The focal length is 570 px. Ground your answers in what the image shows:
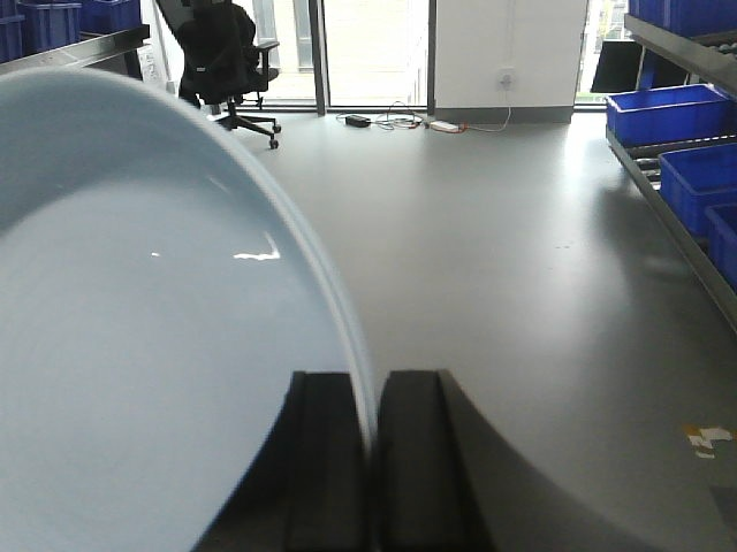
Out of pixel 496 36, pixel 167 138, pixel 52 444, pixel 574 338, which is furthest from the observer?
pixel 496 36

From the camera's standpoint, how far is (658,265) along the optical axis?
2.136 metres

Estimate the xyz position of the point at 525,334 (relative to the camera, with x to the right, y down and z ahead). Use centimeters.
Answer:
(49.4, 24.2, 179.4)

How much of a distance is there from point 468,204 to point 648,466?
1.585m

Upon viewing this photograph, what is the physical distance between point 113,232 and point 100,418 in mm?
55

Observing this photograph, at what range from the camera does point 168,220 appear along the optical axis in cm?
15.9

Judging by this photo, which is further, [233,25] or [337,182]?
[233,25]

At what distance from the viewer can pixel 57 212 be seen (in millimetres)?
165

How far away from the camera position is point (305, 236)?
117 mm

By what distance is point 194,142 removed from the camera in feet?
0.460

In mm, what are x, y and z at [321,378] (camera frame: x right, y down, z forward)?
(-9, 23, 108)

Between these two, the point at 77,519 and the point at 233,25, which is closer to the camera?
the point at 77,519

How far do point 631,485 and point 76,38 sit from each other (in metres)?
2.629

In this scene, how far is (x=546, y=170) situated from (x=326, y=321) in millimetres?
3139

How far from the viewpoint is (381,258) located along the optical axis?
7.454 ft

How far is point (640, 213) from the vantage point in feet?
8.371

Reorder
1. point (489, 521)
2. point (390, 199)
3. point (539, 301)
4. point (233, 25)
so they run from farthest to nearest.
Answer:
point (233, 25), point (390, 199), point (539, 301), point (489, 521)

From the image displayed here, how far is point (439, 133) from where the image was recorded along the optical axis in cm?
377.6

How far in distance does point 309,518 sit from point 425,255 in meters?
2.218

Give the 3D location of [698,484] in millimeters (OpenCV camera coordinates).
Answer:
(732, 506, 1275)

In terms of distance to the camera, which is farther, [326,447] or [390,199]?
[390,199]

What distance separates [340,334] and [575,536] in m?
0.054

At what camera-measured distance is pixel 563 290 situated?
2.009m
